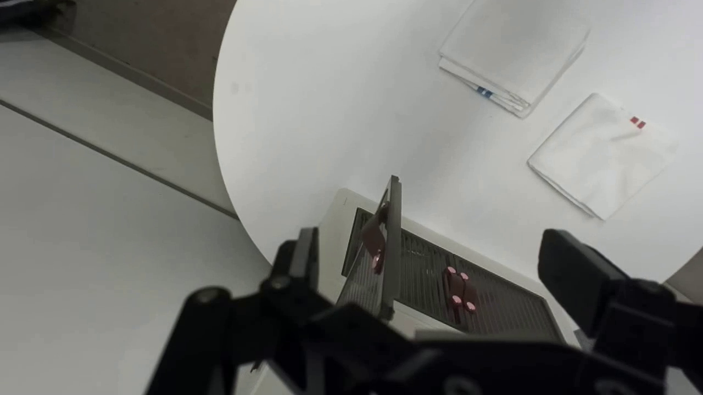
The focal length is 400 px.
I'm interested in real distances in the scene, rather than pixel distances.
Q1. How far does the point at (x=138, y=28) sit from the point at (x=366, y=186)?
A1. Roughly 1.220 m in a straight line.

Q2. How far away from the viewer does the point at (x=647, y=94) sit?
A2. 0.620 m, roughly.

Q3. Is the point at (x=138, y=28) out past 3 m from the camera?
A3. no

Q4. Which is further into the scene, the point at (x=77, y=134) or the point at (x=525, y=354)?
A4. the point at (x=77, y=134)

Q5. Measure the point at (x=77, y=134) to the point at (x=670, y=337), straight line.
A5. Around 1.270 m, point to point.

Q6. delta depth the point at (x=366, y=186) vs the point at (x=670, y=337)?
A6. Roughly 0.674 m farther from the camera.

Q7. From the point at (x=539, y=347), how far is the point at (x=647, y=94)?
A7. Somewhere around 0.694 m.

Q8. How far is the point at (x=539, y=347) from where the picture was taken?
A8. Roughly 0.095 m from the viewpoint.

